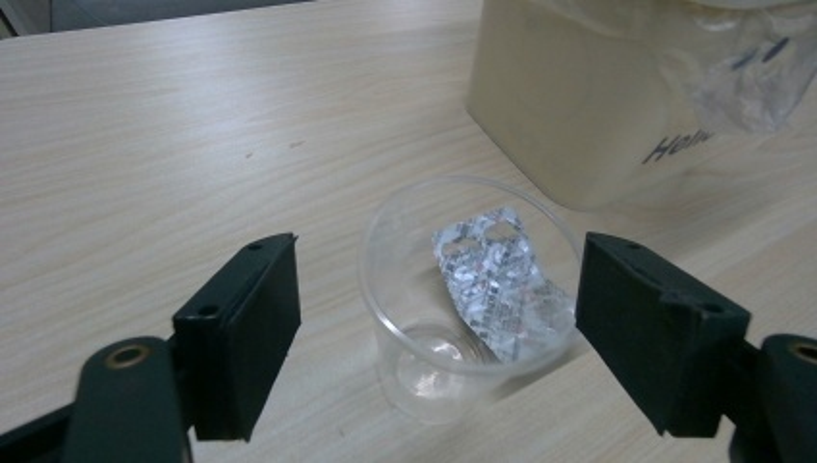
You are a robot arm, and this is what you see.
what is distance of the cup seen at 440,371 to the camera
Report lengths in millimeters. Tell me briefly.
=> The distance from the camera to the cup seen at 440,371 is 201mm.
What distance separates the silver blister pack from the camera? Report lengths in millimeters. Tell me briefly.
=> The distance from the camera to the silver blister pack is 224mm.
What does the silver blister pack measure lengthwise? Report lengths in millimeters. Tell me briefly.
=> The length of the silver blister pack is about 86mm.
